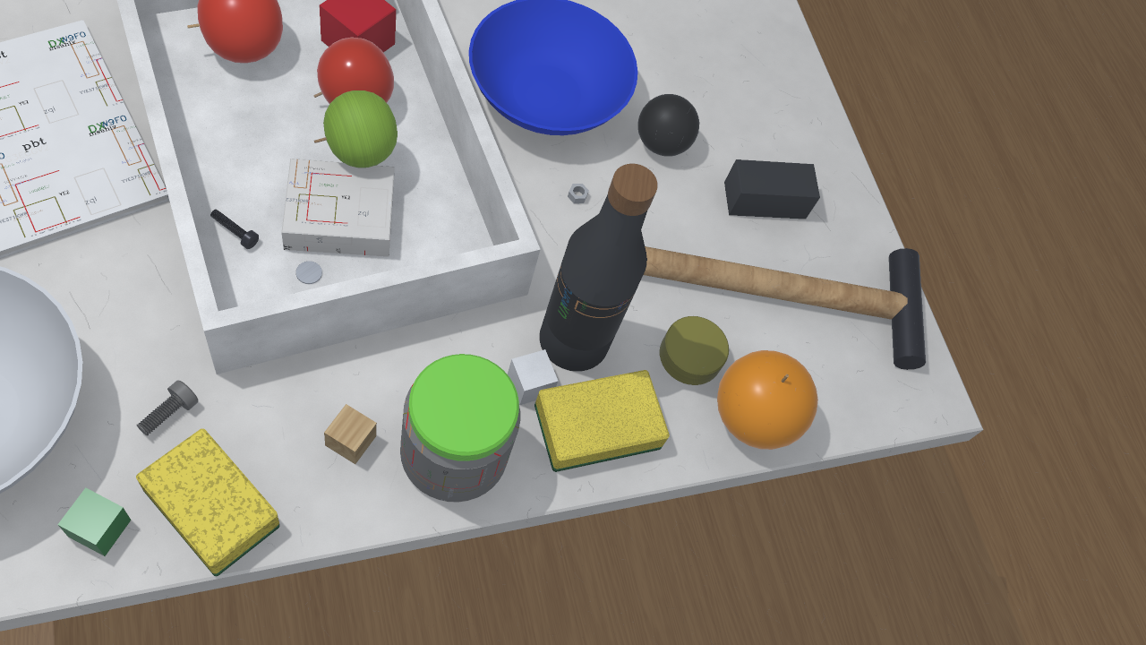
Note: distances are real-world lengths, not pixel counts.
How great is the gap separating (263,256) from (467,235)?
0.562 ft

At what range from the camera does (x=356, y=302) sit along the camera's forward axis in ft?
2.669

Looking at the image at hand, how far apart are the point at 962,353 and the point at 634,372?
1.396 m

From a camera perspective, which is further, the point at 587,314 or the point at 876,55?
the point at 876,55

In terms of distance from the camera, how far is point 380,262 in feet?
2.951

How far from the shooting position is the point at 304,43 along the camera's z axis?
39.04 inches

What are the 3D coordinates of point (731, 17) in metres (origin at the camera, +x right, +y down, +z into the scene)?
(0.164, -0.315, 1.105)

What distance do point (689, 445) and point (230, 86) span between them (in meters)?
0.514

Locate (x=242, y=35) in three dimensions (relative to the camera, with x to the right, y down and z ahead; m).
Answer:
(-0.283, -0.245, 0.915)

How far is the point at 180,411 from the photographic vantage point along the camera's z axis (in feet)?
2.672

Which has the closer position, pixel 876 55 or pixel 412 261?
pixel 412 261

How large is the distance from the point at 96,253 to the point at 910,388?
69.3 cm

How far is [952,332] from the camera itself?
2089 mm

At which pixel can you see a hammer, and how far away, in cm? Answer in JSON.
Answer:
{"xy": [816, 292], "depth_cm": 93.7}

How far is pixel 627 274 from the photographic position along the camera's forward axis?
2.497ft

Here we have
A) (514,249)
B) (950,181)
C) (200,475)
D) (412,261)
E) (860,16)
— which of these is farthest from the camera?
(860,16)

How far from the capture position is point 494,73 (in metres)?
1.001

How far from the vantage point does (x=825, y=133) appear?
1.054m
